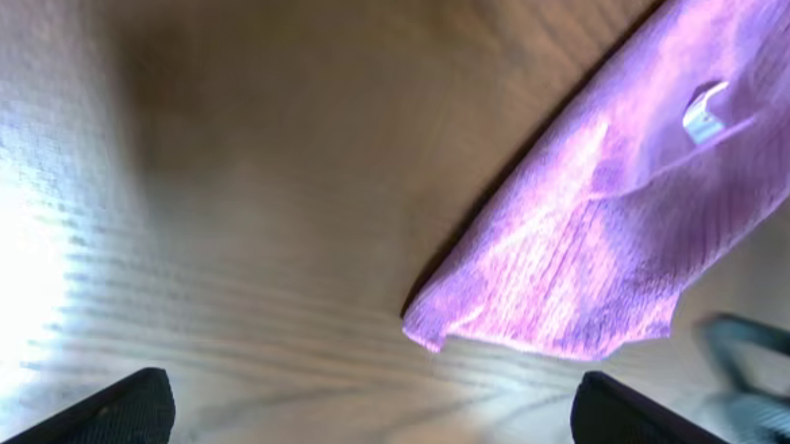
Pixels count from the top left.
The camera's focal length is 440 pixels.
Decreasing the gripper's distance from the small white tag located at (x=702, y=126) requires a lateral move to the right.
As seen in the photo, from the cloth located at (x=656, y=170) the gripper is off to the left.
